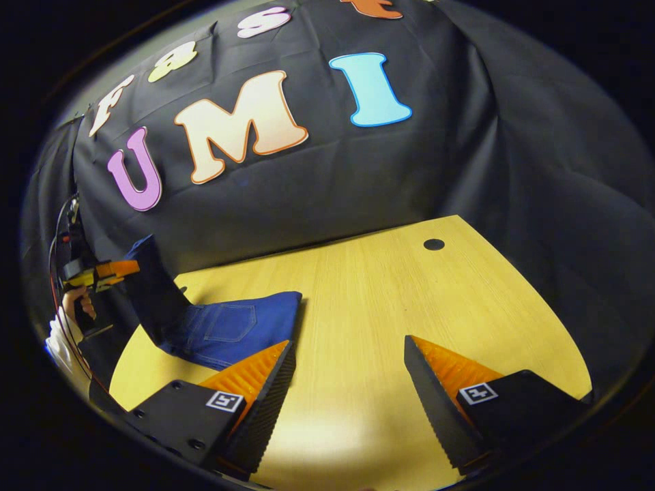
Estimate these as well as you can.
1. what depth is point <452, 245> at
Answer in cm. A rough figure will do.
53
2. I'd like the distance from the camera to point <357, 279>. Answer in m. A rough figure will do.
0.52
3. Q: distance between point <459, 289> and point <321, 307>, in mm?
303
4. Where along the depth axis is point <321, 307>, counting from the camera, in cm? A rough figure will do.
47
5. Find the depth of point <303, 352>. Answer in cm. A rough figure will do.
37
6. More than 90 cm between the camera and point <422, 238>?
No
